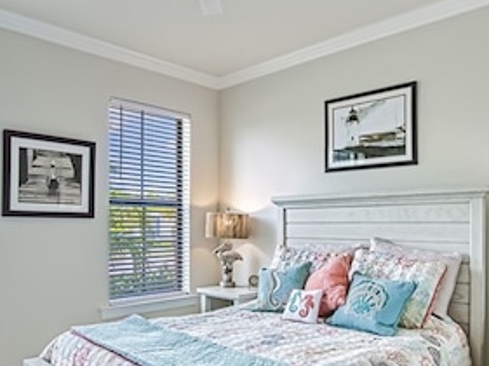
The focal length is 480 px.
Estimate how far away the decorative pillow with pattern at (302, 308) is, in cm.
299.2
